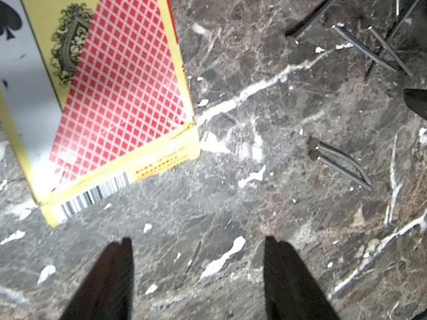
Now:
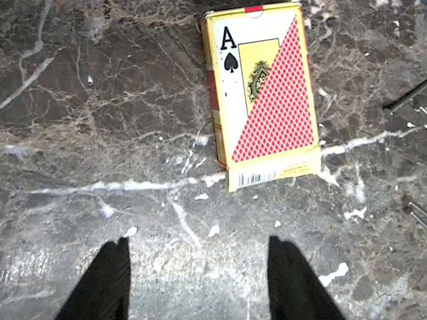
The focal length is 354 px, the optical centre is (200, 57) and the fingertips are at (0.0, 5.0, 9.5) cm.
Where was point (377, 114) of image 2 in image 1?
[278, 45]
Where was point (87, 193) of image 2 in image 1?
out of view
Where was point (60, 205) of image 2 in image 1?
out of view
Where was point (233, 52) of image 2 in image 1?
out of view
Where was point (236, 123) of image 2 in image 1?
[39, 130]
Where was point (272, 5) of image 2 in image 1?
out of view
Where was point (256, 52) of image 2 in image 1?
out of view
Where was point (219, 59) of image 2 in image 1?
out of view
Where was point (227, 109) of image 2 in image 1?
[13, 110]
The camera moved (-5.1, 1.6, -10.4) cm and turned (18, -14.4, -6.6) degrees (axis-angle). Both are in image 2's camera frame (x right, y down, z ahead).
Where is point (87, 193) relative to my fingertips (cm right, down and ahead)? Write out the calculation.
In image 1: out of view, so can't triangulate
Depth ≈ 21.7 cm
Right of the camera ≈ -6.9 cm
Down from the camera ≈ 7.8 cm
Offset = (right, down, depth) - fingertips = (-6.9, 7.8, 21.7) - (0.0, 5.0, 9.5) = (-6.9, 2.8, 12.2) cm
Between the fingers? no
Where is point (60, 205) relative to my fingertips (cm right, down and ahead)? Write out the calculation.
In image 1: out of view, so can't triangulate
Depth ≈ 21.3 cm
Right of the camera ≈ -8.4 cm
Down from the camera ≈ 8.4 cm
Offset = (right, down, depth) - fingertips = (-8.4, 8.4, 21.3) - (0.0, 5.0, 9.5) = (-8.4, 3.4, 11.8) cm
Between the fingers? no
